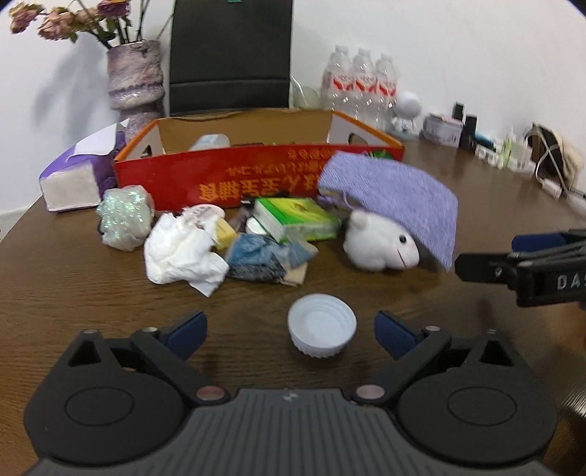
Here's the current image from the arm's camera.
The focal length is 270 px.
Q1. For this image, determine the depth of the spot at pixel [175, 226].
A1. about 20.6 cm

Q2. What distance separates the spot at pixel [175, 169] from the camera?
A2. about 24.6 cm

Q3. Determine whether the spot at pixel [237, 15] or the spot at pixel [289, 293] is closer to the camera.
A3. the spot at pixel [289, 293]

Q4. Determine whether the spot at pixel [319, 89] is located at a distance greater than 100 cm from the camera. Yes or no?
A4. no

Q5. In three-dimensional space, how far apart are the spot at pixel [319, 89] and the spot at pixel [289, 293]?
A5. about 61.6 cm

